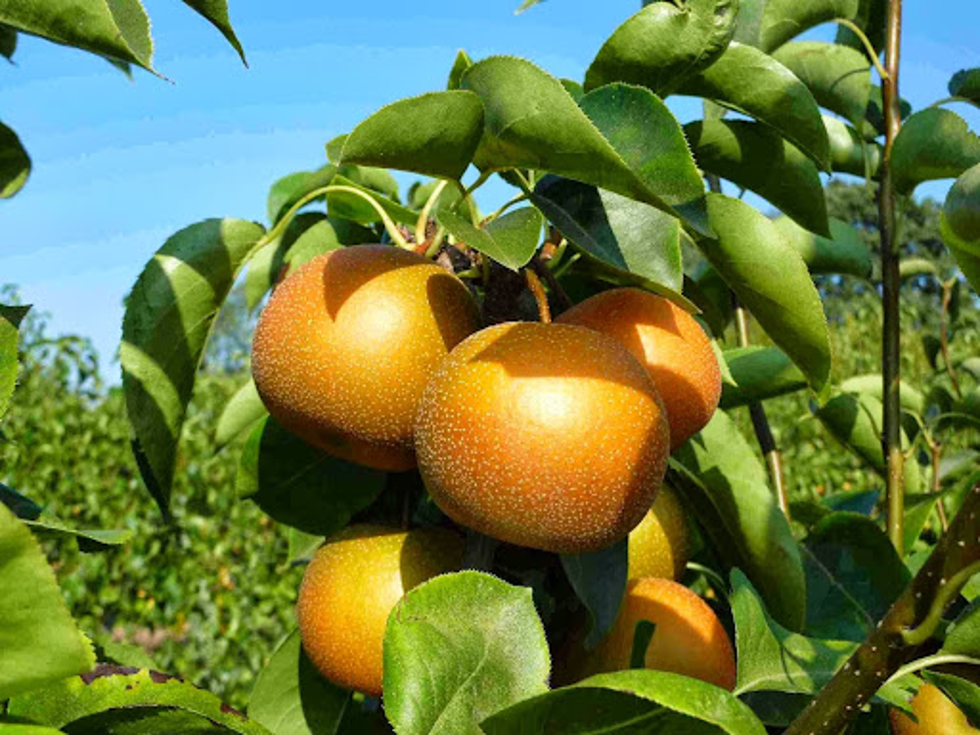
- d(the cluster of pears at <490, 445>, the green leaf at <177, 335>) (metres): 0.140
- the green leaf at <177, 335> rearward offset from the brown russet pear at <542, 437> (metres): 0.085
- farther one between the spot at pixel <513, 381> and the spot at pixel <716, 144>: spot at pixel <716, 144>
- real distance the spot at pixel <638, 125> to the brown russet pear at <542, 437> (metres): 0.099
